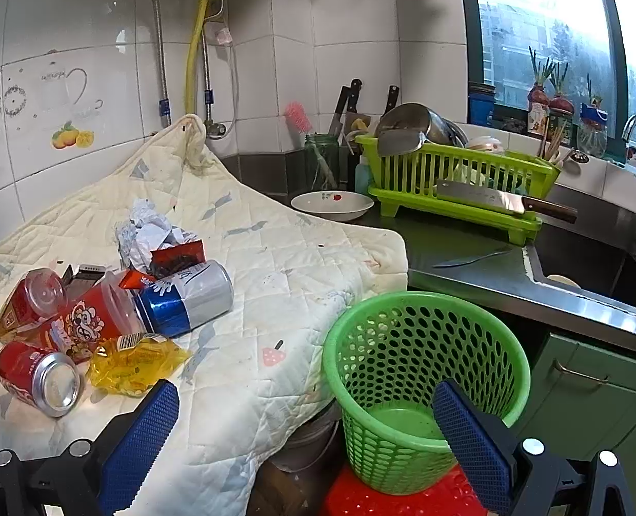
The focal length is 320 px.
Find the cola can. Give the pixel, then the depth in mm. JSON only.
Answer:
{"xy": [38, 378], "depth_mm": 184}

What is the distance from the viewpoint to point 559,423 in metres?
0.422

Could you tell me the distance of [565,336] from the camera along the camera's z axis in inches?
15.20

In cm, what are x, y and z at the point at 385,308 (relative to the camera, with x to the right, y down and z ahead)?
(10.3, 7.5, 46.8)

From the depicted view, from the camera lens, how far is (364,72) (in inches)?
33.76

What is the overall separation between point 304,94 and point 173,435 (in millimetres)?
951

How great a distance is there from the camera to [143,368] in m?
0.255

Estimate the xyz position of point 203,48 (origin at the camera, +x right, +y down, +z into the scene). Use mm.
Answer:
(-288, -567, 666)

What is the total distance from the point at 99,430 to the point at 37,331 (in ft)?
0.507

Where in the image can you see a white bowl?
(333, 205)

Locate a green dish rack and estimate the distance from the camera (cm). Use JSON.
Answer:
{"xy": [458, 208], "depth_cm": 59.7}

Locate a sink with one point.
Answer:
(612, 273)

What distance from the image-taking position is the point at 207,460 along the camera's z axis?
0.697 feet

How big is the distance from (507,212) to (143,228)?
631 millimetres

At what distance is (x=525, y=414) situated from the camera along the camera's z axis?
1.504 feet

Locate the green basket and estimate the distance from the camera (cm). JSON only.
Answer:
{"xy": [422, 380], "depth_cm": 51.6}

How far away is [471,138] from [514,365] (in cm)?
70.2

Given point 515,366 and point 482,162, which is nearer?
point 515,366

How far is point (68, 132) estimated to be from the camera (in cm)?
45.9

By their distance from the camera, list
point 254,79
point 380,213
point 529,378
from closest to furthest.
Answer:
point 529,378, point 380,213, point 254,79

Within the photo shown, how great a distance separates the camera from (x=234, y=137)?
899mm

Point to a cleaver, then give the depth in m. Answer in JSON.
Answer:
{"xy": [504, 201], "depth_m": 0.536}

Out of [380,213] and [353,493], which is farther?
[380,213]
